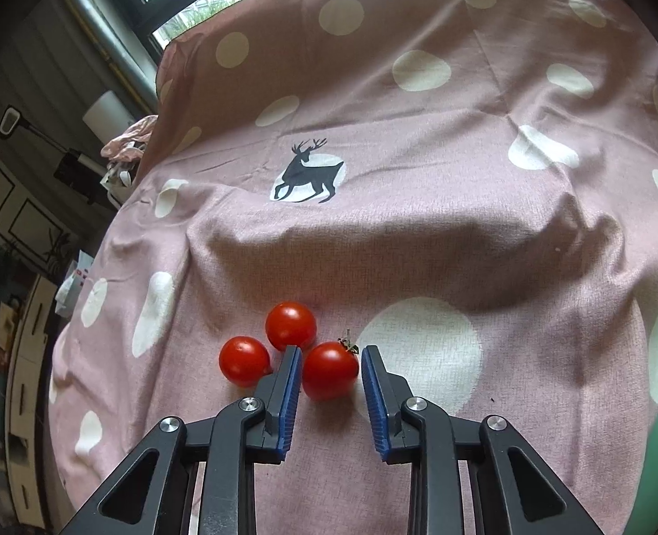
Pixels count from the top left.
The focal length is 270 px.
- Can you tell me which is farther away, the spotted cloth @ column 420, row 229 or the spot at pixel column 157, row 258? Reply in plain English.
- Looks like the spot at pixel column 157, row 258.
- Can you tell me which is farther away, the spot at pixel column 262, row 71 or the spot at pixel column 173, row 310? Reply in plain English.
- Looks like the spot at pixel column 262, row 71.
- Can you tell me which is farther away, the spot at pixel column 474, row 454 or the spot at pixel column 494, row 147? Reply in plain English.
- Looks like the spot at pixel column 494, row 147.
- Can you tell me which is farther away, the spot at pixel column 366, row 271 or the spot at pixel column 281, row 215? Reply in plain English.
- Looks like the spot at pixel column 281, row 215.
